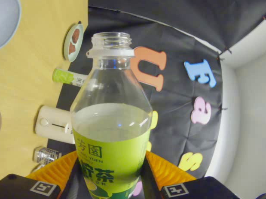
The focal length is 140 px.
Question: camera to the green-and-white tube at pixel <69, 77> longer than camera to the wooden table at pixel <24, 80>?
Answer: yep

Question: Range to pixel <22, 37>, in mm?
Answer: 230 mm

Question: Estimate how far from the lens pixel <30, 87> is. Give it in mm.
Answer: 388 mm

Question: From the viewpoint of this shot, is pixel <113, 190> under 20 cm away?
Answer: yep

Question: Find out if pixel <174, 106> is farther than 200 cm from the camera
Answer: nope

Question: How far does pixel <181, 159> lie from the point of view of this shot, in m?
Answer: 0.90 m

